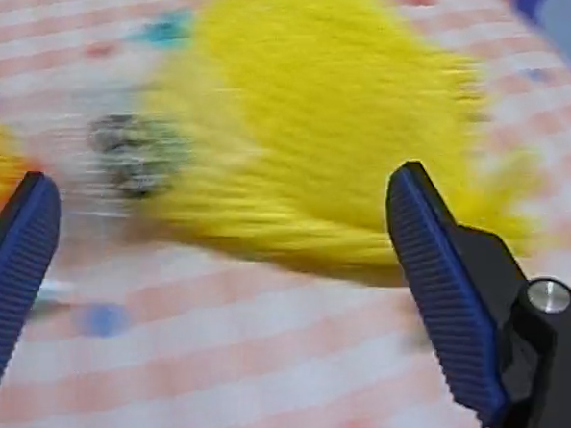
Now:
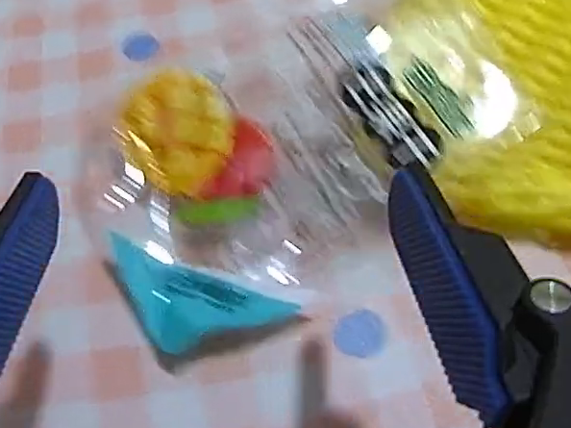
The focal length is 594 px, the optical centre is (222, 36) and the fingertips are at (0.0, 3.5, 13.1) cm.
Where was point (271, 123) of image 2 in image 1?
[50, 162]
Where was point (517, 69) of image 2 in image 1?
[245, 117]
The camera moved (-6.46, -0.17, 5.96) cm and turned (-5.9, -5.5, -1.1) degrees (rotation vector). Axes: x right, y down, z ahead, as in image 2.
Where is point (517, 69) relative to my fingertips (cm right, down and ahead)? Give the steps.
In image 1: (245, 117)
Lens distortion: too large to triangulate
Depth by eye: about 17.8 cm
Right of the camera: about 9.7 cm
Down from the camera: about 1.1 cm
Offset = (right, down, depth) - fingertips = (9.7, 1.1, 17.8) - (0.0, 3.5, 13.1) = (9.7, -2.4, 4.7) cm
Between the fingers? no
